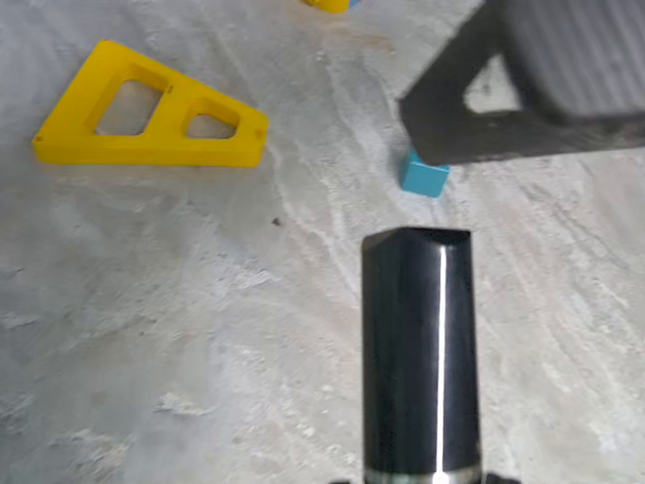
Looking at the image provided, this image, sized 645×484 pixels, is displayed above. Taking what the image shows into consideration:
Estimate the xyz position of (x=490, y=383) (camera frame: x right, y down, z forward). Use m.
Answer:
(0.104, 0.080, 0.318)

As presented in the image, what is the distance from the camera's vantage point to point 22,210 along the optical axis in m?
0.348

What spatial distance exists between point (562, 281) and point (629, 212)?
0.104 metres

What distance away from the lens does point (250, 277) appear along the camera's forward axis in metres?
0.340

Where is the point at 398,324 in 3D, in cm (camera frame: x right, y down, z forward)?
(1.2, 1.2, 8.4)

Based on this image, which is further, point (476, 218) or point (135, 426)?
point (476, 218)

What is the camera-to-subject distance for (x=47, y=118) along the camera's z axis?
0.383 m

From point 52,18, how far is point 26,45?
0.031m

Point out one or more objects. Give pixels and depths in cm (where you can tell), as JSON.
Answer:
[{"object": "black lipstick", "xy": [415, 361], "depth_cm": 8.2}, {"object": "small blue cube", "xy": [423, 179]}]

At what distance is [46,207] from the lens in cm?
35.0

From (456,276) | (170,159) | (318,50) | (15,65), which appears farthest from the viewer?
(318,50)

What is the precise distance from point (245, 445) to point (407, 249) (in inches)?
9.13

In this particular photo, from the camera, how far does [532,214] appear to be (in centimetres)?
39.2

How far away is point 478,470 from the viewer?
0.084 meters

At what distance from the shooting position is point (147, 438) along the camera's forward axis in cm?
28.9

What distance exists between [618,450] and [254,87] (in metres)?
0.345

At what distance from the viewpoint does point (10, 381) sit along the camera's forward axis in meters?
0.298

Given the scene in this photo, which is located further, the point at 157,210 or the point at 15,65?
the point at 15,65
